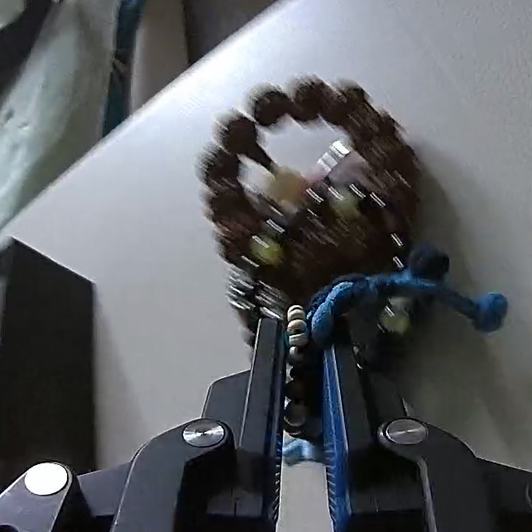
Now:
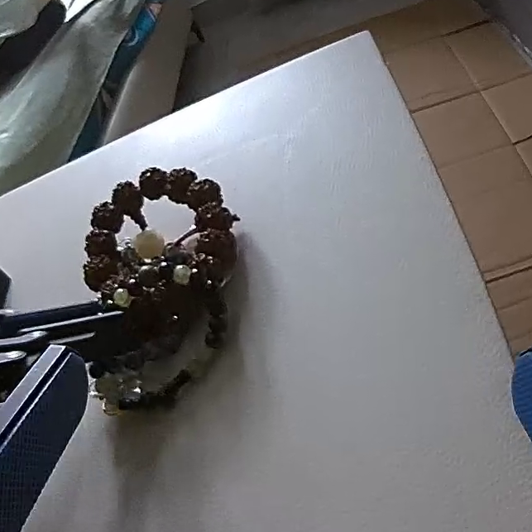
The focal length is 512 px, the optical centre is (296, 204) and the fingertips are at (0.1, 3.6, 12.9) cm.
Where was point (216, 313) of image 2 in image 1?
[406, 242]
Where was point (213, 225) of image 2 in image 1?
[378, 135]
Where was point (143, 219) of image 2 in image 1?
[266, 156]
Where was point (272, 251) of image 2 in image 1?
[460, 149]
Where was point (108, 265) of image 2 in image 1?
[245, 220]
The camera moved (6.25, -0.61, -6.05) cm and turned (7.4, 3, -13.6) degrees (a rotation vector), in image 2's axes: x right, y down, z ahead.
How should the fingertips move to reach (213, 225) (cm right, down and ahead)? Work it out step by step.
Match in image 1: (378, 135)
Lens distortion: small
Corrected for the turn = (378, 135) rotated by (-7.4, -3, 13.6) degrees = (356, 219)
Disparity in x = 356 − 213 = 143 px
Pixels from centre = 356 − 296 = 60 px
Depth = (focal length × move right − pixels from centre × move ahead) ÷ disparity = (512 × 6.25 − 60 × (-6.05)) ÷ 143 = (3200 − (-363)) ÷ 143 = 3563 ÷ 143 = 24.9 cm
Right of the camera = (x − centre x) × depth ÷ focal length = (213 − 296) × 24.9 ÷ 512 = -4.0 cm
Down from the camera = (y − centre y) × depth ÷ focal length = (225 − 204) × 24.9 ÷ 512 = 1.0 cm
From the fingertips = (right, down, depth) − fingertips = (-4.0, 1.0, 24.9) − (0.1, 3.6, 12.9) = (-4.1, -2.6, 12.0) cm
If I closed now, would that point be between the fingertips? no
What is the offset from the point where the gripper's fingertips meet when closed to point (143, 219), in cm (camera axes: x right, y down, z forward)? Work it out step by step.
Match in image 1: (266, 156)
Lens distortion: small
Corrected for the turn = (266, 156) rotated by (-7.4, -3, 13.6) degrees = (244, 213)
Disparity in x = 244 − 143 = 101 px
Pixels from centre = 244 − 296 = -52 px
Depth = (focal length × move right − pixels from centre × move ahead) ÷ disparity = (512 × 6.25 − (-52) × (-6.05)) ÷ 101 = (3200 − 314.6) ÷ 101 = 2885.4 ÷ 101 = 28.6 cm
Right of the camera ≈ -8.8 cm
Down from the camera ≈ 0.9 cm
From the fingertips = (right, down, depth) − fingertips = (-8.8, 0.9, 28.6) − (0.1, 3.6, 12.9) = (-8.9, -2.7, 15.7) cm
If I closed now, would that point be between the fingertips? no
